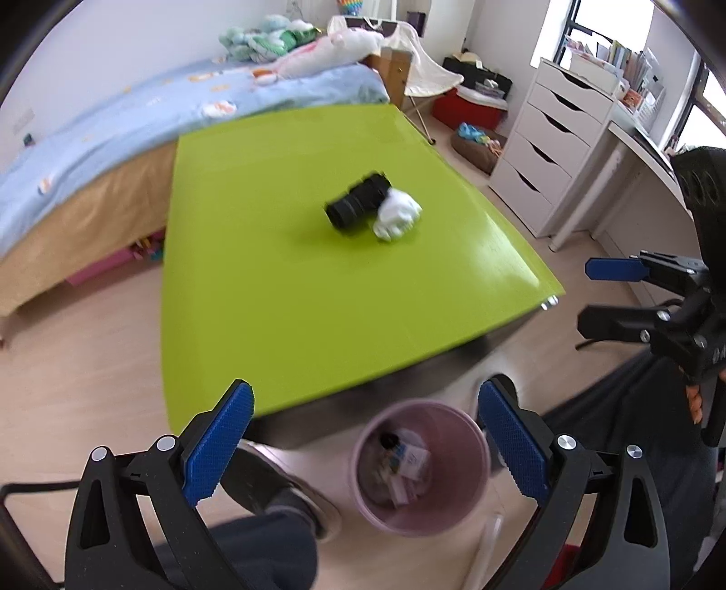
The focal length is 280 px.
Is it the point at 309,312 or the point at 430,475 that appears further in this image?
the point at 430,475

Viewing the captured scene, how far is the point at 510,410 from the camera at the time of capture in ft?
0.272

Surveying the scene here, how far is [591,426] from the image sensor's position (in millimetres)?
247

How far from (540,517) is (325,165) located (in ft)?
1.409

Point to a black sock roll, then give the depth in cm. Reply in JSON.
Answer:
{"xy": [358, 205], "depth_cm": 27.6}

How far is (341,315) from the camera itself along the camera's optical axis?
0.805 feet

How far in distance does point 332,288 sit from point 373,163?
0.812ft

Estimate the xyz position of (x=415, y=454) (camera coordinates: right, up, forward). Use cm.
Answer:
(9.6, -28.7, 48.8)

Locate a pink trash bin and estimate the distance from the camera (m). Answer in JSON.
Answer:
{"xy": [419, 467], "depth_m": 0.475}

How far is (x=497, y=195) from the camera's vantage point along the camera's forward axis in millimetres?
1097

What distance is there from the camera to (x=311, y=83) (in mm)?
500

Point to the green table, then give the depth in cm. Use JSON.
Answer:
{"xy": [281, 281], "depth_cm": 25.6}

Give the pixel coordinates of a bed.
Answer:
(113, 149)

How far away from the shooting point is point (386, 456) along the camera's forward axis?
49.6cm

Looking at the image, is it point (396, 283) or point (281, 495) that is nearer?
point (396, 283)

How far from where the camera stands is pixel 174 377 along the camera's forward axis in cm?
20.4

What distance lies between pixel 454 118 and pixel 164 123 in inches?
63.37

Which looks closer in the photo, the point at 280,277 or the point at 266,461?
the point at 280,277

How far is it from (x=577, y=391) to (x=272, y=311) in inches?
34.39

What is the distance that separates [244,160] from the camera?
366mm

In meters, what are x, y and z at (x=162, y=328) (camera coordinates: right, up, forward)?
(-0.212, -0.022, 0.232)

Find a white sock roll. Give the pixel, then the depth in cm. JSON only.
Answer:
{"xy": [397, 214], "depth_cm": 26.6}
